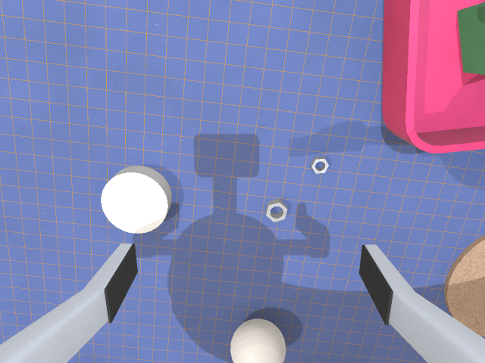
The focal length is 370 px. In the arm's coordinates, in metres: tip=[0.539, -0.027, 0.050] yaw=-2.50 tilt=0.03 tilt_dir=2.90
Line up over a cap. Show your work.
Cap: pixel (136, 199)
Spot straight below the gripper: (245, 158)
Error right in the picture ≈ -0.068 m
Error up in the picture ≈ -0.023 m
Picture right, in the arm's axes = (cos(yaw), sin(yaw)) = (cos(-2.50), sin(-2.50)) = (-0.801, -0.598)
Picture up, in the arm's axes = (-sin(yaw), cos(yaw)) = (0.598, -0.801)
Move = error right × picture right + error up × picture up = -0.068 × (-0.801, -0.598) + (-0.023) × (0.598, -0.801) = (0.041, 0.059) m
Target = tip + move = (0.539, -0.027) + (0.041, 0.059) = (0.580, 0.032) m
Distance to move = √(0.041² + 0.059²) = 0.072 m
Lined up before moving (within 0.02 m)? 0.072 ≥ 0.02, so no
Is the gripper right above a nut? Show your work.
Nut: pixel (278, 215)
Spot straight below the gripper: (245, 158)
Error right in the picture ≈ 0.023 m
Error up in the picture ≈ -0.040 m
Picture right, in the arm's axes = (cos(yaw), sin(yaw)) = (cos(-2.50), sin(-2.50)) = (-0.801, -0.598)
Picture up, in the arm's axes = (-sin(yaw), cos(yaw)) = (0.598, -0.801)
Move = error right × picture right + error up × picture up = 0.023 × (-0.801, -0.598) + (-0.040) × (0.598, -0.801) = (-0.042, 0.018) m
Target = tip + move = (0.539, -0.027) + (-0.042, 0.018) = (0.497, -0.009) m
Distance to move = √((-0.042)² + 0.018²) = 0.046 m
Lined up (within 0.02 m)? 0.046 ≥ 0.02, so no
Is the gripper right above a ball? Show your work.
Ball: pixel (258, 342)
Spot straight below the gripper: (245, 158)
Error right in the picture ≈ 0.010 m
Error up in the picture ≈ -0.121 m
Picture right, in the arm's axes = (cos(yaw), sin(yaw)) = (cos(-2.50), sin(-2.50)) = (-0.801, -0.598)
Picture up, in the arm's axes = (-sin(yaw), cos(yaw)) = (0.598, -0.801)
Move = error right × picture right + error up × picture up = 0.010 × (-0.801, -0.598) + (-0.121) × (0.598, -0.801) = (-0.080, 0.091) m
Target = tip + move = (0.539, -0.027) + (-0.080, 0.091) = (0.459, 0.064) m
Distance to move = √((-0.080)² + 0.091²) = 0.121 m
Lined up (within 0.02 m)? 0.121 ≥ 0.02, so no
